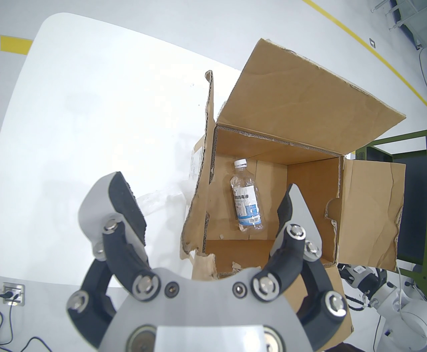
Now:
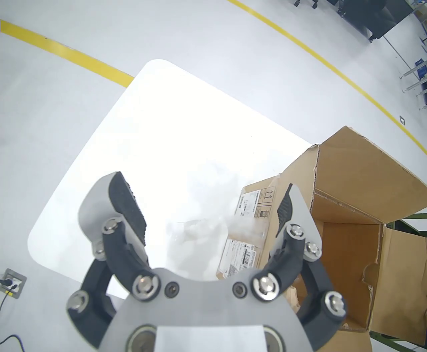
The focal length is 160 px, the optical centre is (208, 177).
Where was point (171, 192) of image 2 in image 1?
[111, 171]
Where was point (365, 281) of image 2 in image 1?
[328, 216]
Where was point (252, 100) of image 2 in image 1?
[209, 44]
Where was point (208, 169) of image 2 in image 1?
[149, 135]
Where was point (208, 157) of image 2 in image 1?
[146, 121]
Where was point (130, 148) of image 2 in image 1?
[47, 131]
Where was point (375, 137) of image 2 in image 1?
[347, 68]
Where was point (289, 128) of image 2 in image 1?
hidden
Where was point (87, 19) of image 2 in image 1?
out of view
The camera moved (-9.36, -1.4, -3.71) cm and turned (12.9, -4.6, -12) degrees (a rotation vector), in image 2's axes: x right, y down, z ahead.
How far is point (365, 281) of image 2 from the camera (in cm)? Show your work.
Same point in image 1: (328, 216)
Lens distortion: too large to triangulate
Estimated depth ≈ 32.8 cm
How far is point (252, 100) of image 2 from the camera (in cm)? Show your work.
Same point in image 1: (209, 44)
Lens distortion: too large to triangulate
Estimated depth ≈ 131.1 cm
